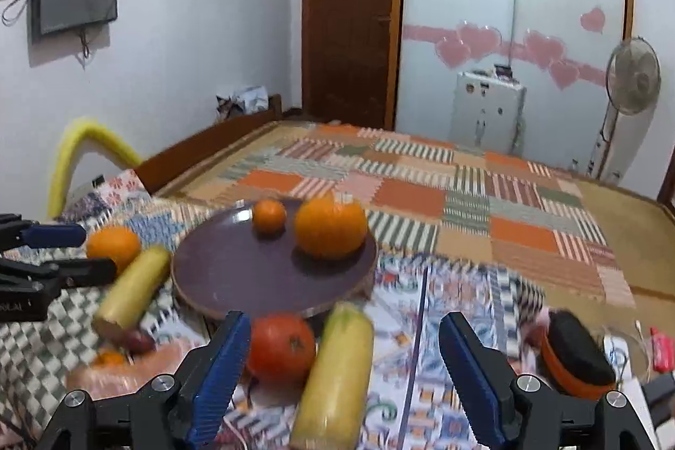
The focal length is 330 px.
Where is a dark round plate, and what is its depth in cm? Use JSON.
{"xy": [247, 273], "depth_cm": 29.5}
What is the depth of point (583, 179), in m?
1.074
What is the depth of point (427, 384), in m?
0.209
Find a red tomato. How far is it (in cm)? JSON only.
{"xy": [281, 347], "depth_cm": 18.4}
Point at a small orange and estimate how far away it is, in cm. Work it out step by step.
Location: (269, 216)
Endpoints: (269, 199), (269, 238)
Apparent size = 238 − 199 = 39 px
Actual size ≈ 4.1 cm
Distance = focal length × actual size ÷ apparent size = 330 × 4.1 ÷ 39 = 34.7 cm
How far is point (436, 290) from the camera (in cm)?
29.1
